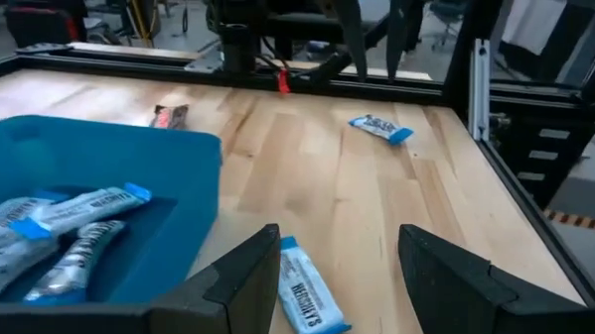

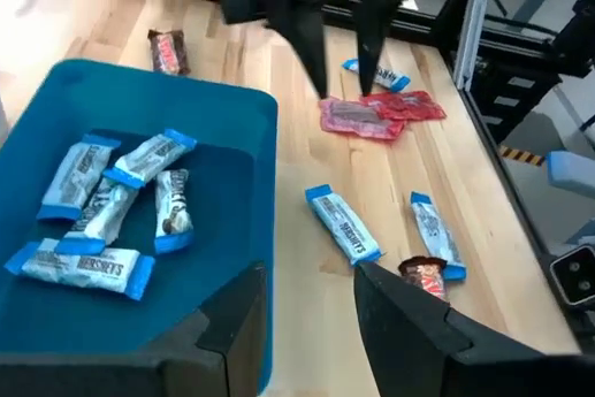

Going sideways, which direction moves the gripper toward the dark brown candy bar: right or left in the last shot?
left
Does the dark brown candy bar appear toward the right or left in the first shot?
left
